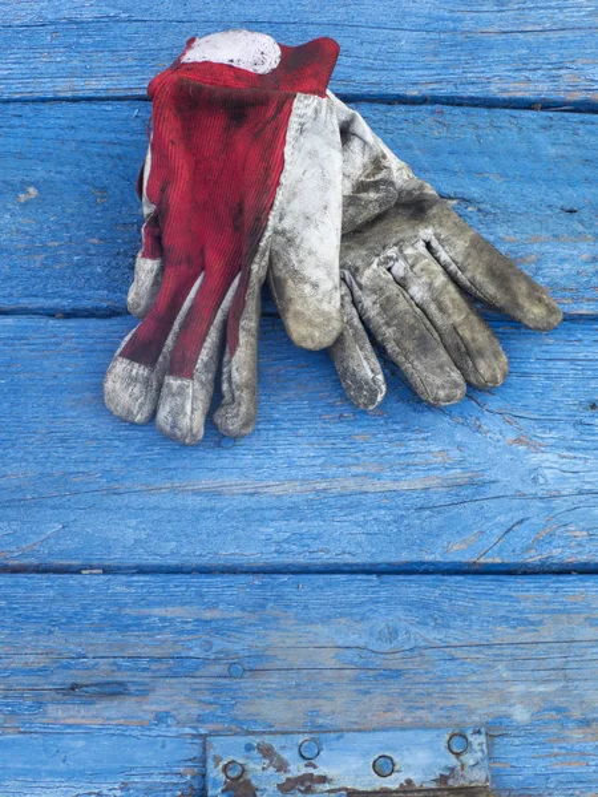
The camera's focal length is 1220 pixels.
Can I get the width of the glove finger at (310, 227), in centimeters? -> Best guess: 3.7 cm.
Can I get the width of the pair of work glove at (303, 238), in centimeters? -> Best guess: 24.8 cm.
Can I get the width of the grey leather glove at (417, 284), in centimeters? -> Best guess: 11.5 cm.
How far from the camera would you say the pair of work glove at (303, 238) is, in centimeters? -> I'd say 70.0 cm.
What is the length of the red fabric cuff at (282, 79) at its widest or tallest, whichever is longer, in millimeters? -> around 107 mm
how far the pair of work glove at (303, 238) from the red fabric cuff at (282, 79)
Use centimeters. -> roughly 9.3 cm
